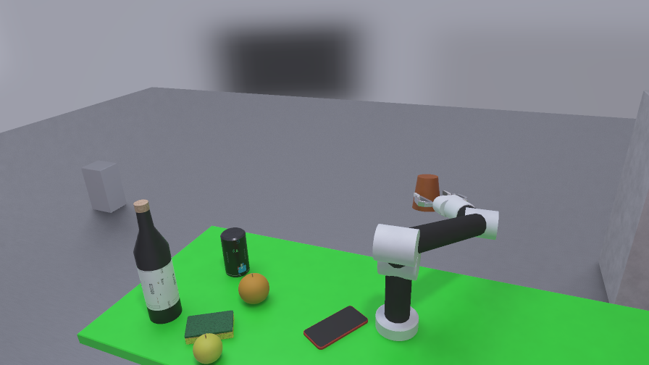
The cup located at column 426, row 190 has a depth from the camera of 139 centimeters.
The distance between the lens and the bottle located at column 155, row 269 is 98 centimeters.
The distance between the lens and the sponge located at column 210, row 325 is 100 centimeters.
Between the can located at column 235, row 252 and point column 310, row 329, the one more in the foreground is point column 310, row 329.
Between point column 239, row 290 and point column 132, row 279, the one more in the foreground is point column 239, row 290.
The range from the camera to point column 232, row 229 is 119 centimeters.
